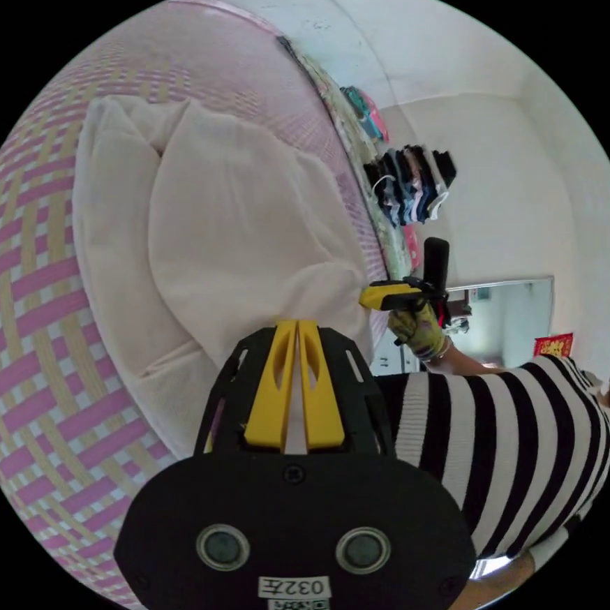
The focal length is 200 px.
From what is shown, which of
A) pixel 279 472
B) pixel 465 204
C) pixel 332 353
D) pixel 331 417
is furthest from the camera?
pixel 465 204

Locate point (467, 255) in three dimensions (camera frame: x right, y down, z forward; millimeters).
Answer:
(1401, -464, 1334)

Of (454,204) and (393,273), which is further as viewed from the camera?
(454,204)

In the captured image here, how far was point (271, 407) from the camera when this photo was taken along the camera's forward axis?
68 mm

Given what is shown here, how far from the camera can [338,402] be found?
0.07 m

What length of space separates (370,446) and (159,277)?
5.91 inches

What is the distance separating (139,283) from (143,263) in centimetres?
1.4

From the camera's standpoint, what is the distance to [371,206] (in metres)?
0.67

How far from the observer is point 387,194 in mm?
669

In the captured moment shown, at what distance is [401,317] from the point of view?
1.058 feet

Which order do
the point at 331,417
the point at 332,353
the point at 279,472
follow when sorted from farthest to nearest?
the point at 332,353
the point at 331,417
the point at 279,472

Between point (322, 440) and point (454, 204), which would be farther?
point (454, 204)

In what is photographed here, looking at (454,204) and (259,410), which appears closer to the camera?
(259,410)

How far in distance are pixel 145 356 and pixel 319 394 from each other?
4.25 inches

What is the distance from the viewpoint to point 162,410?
9.5cm

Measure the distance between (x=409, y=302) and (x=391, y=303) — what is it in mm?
35

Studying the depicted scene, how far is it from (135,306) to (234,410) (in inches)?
3.71

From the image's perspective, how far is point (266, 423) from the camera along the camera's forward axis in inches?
2.44

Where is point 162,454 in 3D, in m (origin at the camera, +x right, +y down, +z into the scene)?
(-0.100, 0.100, 0.087)

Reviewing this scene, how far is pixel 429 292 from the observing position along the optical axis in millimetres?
281

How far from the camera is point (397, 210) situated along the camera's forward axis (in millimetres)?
740

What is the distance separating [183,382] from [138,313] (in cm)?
5.4

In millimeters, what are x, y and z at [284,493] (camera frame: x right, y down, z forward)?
(-6, 49, 37)
